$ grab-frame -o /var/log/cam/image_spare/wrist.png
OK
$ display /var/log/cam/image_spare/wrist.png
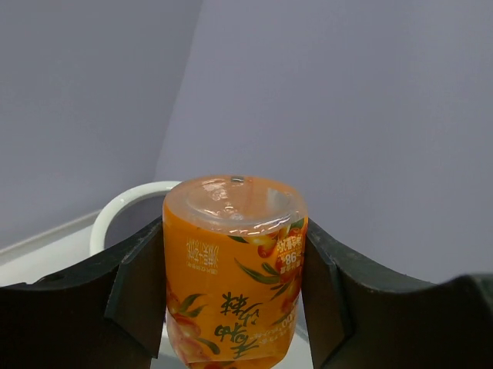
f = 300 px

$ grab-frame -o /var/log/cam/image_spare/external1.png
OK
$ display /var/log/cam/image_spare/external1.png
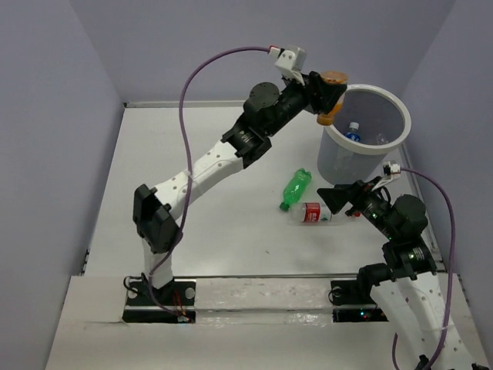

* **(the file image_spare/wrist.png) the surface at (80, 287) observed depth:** 6.4cm
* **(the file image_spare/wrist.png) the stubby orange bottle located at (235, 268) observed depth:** 10.2cm
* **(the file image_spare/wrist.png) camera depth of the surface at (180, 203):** 11.5cm
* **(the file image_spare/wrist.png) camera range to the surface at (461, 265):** 48.6cm
